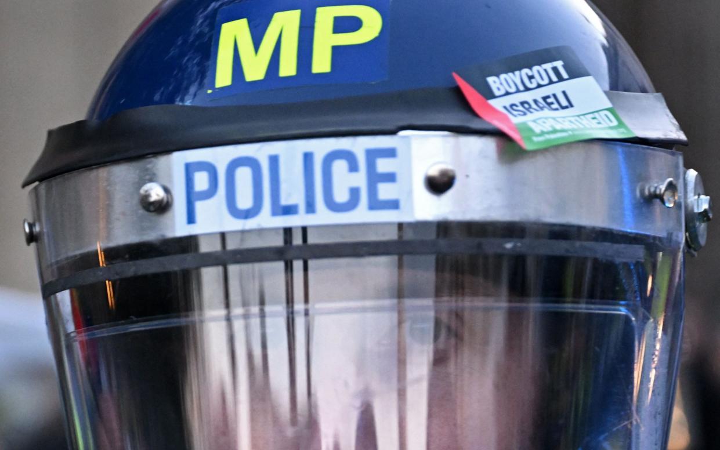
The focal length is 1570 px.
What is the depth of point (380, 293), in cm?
58.5
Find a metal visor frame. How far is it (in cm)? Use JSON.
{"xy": [469, 198], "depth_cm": 58.5}
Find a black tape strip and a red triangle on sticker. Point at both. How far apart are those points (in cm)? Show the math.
Black tape strip: at (284, 124), depth ≈ 58.6 cm
Red triangle on sticker: at (488, 111), depth ≈ 59.0 cm
Gap in the image plane ≈ 7.7 cm
Depth gap = 59.0 - 58.6 = 0.4 cm
Total distance = √(gap in the image plane² + depth gap²) = √(7.7² + 0.4²) = 7.7 cm
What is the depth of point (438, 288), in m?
0.586
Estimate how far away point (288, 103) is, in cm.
59.4
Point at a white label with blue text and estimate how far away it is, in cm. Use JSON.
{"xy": [293, 184], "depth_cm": 58.0}
